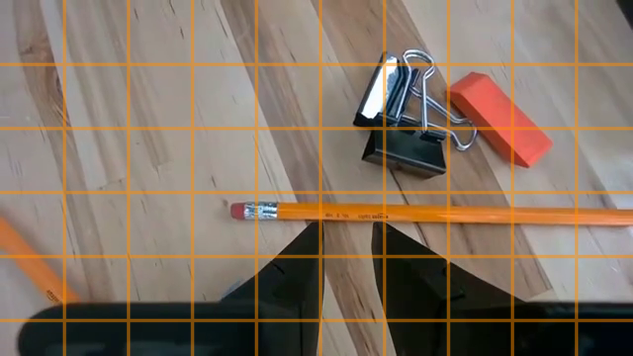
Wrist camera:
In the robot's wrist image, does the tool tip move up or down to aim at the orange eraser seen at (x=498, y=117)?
Up
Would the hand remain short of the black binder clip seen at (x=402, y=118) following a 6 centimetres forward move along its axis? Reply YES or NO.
NO
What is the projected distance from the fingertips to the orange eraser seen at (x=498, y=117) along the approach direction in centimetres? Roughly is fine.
5 centimetres
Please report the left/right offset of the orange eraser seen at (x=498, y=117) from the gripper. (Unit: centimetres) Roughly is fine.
7 centimetres right
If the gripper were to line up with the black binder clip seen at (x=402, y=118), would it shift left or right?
Right
